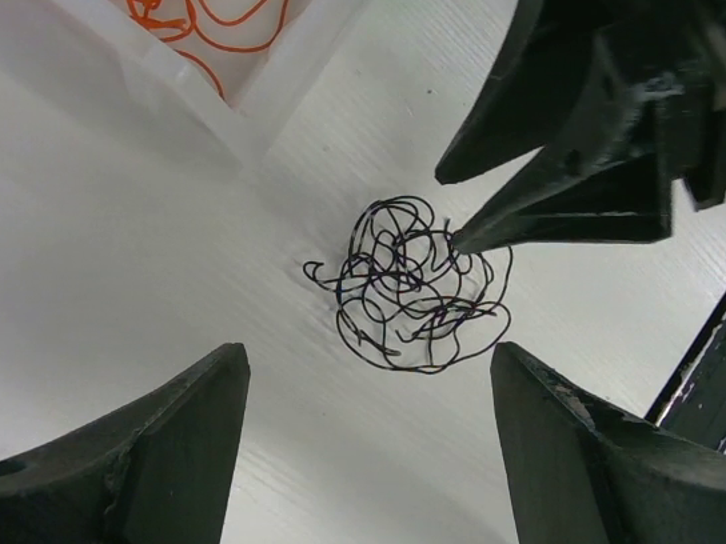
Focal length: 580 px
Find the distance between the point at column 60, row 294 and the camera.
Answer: About 26.2 cm.
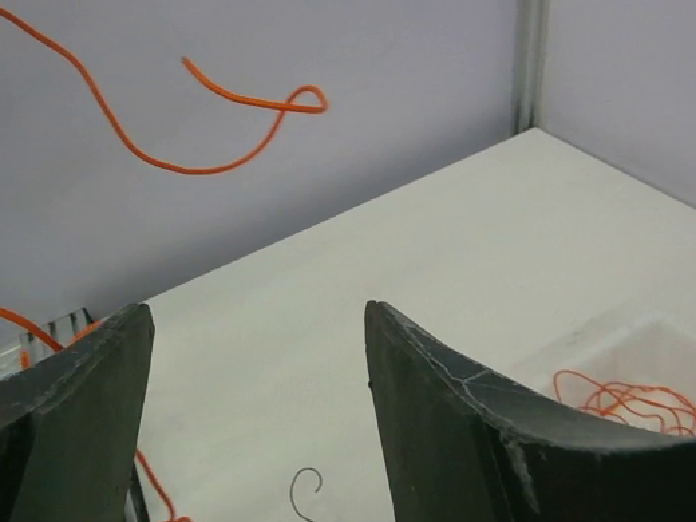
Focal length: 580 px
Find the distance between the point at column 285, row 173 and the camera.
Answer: About 79.4 cm.
